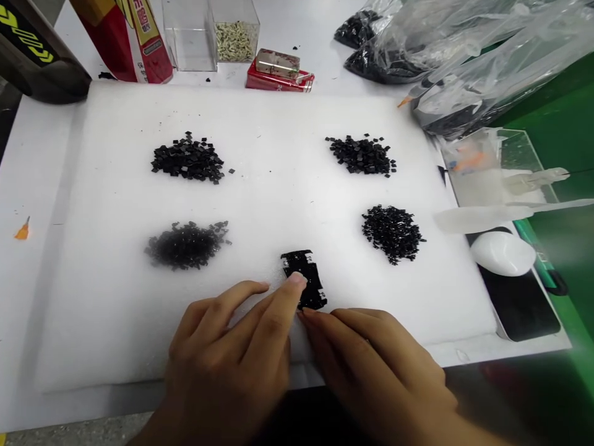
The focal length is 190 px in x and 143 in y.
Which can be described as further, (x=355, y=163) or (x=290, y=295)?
(x=355, y=163)

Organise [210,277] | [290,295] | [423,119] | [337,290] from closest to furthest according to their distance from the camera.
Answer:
[290,295] → [210,277] → [337,290] → [423,119]

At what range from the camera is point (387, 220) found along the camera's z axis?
0.760 ft

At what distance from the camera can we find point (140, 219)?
0.507 ft

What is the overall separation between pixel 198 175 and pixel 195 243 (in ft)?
0.305

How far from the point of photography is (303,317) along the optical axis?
169 millimetres

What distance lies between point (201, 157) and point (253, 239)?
0.122 m

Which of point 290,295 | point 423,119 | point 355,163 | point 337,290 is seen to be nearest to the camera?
point 290,295

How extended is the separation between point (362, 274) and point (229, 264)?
0.432 feet

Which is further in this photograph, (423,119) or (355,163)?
(423,119)

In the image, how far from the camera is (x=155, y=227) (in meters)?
0.157

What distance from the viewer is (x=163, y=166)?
17.2 cm

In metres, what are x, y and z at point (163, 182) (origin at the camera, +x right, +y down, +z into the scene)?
(-0.136, -0.055, 0.171)

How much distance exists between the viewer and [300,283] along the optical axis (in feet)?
0.490

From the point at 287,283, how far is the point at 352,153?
0.668ft

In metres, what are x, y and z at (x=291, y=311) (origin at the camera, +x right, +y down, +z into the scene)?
(-0.005, 0.077, 0.130)

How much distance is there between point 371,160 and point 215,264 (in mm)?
230

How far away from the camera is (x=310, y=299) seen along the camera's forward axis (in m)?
0.185

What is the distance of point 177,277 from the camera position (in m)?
0.154

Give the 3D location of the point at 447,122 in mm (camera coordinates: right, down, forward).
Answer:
(178, -164, 283)

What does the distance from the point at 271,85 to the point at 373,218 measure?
10.50 inches

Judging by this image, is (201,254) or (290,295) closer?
(290,295)

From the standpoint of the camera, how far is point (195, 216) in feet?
0.566
